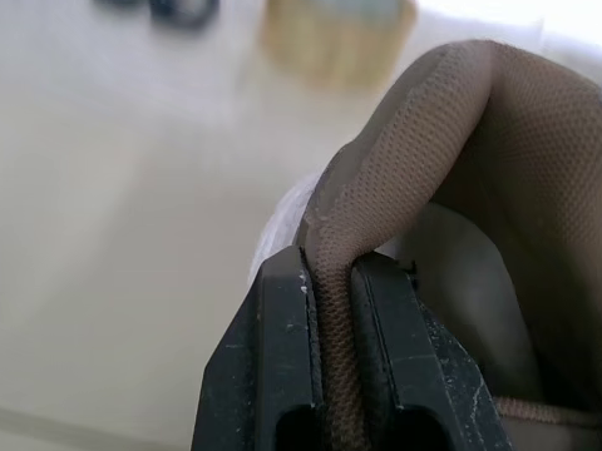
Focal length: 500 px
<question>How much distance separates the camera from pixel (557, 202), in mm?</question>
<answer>85 mm, roughly.</answer>
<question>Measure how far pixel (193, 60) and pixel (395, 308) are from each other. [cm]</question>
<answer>Just about 28.9 cm.</answer>
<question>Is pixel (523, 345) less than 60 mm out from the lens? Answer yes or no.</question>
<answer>No</answer>
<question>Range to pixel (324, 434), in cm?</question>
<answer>6.3 cm.</answer>
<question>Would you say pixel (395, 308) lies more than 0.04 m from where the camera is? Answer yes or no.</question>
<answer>Yes</answer>
